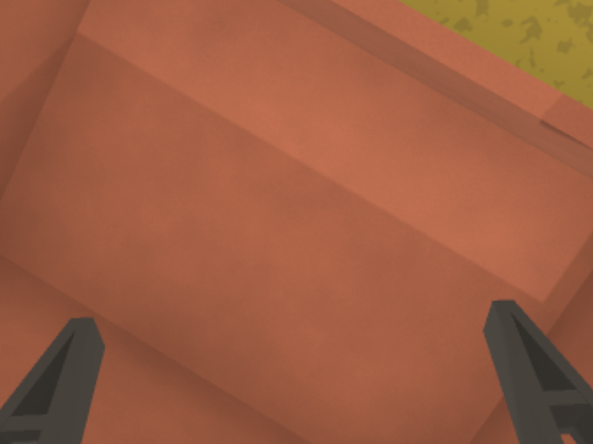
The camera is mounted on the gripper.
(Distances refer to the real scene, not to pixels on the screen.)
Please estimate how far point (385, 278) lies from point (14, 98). Roughly 15.5 centimeters
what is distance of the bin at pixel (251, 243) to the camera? Roughly 22.9 centimeters
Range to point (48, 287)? Roughly 24.4 centimeters
